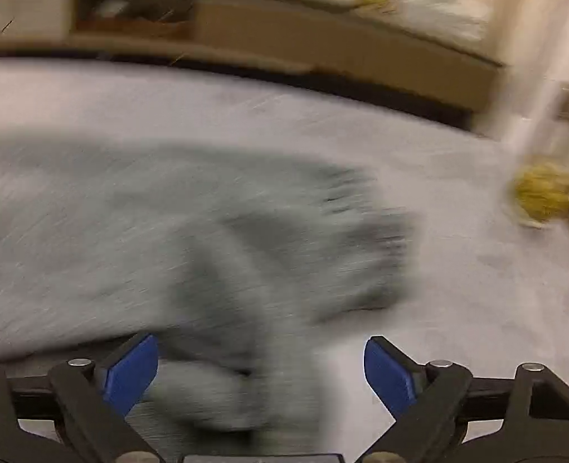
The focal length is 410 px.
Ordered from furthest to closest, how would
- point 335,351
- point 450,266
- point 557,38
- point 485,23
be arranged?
point 485,23 > point 557,38 > point 450,266 > point 335,351

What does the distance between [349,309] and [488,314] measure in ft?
0.374

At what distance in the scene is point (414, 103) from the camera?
61.44 inches

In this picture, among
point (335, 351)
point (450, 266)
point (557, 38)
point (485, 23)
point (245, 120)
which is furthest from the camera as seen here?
point (485, 23)

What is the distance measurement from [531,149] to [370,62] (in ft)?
2.540

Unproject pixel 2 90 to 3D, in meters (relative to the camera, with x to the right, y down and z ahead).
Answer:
(-0.306, -0.159, 0.365)

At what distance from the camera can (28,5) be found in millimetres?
1194

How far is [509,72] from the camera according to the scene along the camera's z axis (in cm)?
141.9

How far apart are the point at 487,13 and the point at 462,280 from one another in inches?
66.83

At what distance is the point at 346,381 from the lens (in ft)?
0.700

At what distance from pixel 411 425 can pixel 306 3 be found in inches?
57.86

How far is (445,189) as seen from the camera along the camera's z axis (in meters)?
0.386

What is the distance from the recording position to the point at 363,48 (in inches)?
53.41

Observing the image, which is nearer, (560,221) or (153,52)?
(560,221)

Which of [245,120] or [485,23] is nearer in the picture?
[245,120]

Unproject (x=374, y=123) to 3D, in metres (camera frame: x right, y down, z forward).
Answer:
(0.103, -0.122, 0.457)

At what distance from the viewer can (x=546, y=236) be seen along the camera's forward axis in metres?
0.374

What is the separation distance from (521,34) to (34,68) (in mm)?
1642

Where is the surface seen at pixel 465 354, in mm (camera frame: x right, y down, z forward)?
(116, 77, 242)

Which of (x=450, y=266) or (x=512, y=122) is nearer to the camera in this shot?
(x=450, y=266)

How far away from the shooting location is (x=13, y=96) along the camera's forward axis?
35.7 centimetres

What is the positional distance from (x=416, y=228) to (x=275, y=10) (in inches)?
47.54

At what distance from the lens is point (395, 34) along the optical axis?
131.6 cm
